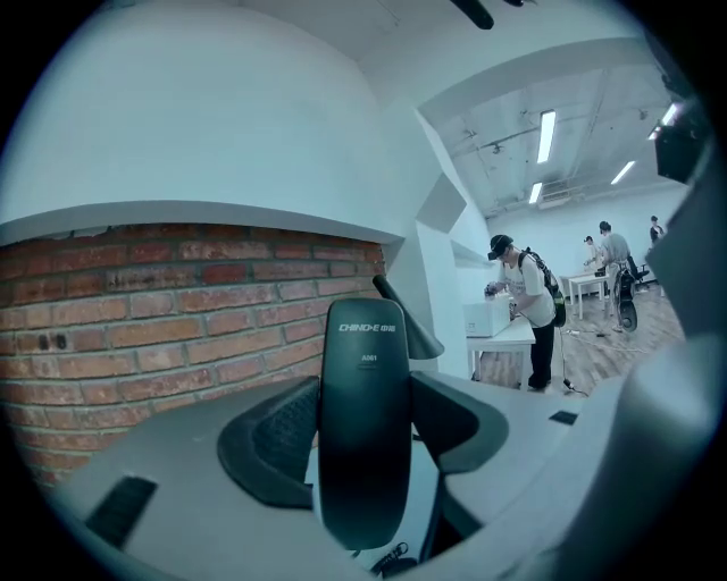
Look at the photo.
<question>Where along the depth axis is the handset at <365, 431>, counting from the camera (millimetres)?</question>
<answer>Looks like 74 mm.</answer>
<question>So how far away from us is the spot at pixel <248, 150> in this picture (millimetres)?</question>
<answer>Its depth is about 272 mm.</answer>
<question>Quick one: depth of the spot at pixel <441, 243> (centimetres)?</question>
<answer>Looks like 79.9 cm.</answer>
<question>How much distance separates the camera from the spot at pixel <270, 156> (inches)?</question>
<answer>The camera is 12.2 in from the spot at pixel <270, 156>.</answer>
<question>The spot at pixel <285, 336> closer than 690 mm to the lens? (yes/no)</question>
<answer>Yes.</answer>
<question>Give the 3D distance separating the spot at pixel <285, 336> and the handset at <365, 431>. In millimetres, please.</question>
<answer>That's roughly 414 mm.</answer>
